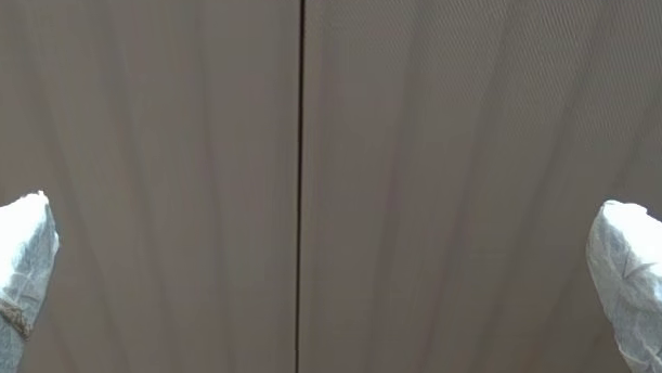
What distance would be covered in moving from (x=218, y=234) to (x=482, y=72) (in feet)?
0.647

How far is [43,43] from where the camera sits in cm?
36.4

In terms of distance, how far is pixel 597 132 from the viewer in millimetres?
428

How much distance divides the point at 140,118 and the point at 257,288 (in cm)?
17.0

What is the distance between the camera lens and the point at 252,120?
40.7cm

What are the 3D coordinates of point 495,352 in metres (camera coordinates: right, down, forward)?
(0.136, 0.139, 0.593)

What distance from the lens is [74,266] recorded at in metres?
0.488

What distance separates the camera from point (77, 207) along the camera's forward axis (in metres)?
0.447

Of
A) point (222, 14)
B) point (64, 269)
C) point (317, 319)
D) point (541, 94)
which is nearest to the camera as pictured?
point (222, 14)

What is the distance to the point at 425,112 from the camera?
409 millimetres

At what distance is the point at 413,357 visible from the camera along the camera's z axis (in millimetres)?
591

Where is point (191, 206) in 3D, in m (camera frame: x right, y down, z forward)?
(-0.090, 0.013, 0.453)

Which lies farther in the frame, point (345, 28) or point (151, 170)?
point (151, 170)

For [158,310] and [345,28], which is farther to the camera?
[158,310]

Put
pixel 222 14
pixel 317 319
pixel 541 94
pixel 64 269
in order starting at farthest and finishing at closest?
pixel 317 319
pixel 64 269
pixel 541 94
pixel 222 14

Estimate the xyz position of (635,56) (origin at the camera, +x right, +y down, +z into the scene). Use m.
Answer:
(0.157, -0.066, 0.394)

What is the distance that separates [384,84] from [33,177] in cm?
22.0

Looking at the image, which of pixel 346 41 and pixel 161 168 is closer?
pixel 346 41

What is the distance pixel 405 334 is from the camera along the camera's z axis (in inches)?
22.28

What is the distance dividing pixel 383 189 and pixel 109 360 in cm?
29.2

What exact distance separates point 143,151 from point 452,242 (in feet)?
0.703

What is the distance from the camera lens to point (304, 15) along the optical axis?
364 millimetres

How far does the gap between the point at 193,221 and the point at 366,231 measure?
0.115 metres
